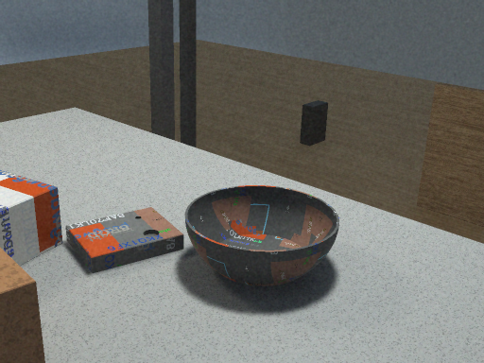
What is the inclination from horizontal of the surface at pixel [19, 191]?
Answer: About 0 degrees
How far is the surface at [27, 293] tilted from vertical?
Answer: About 0 degrees
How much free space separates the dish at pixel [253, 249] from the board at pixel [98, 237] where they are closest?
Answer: About 1 cm
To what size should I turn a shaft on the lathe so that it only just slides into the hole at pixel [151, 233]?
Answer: About 1 cm
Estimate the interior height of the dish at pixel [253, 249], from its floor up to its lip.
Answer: About 3 cm
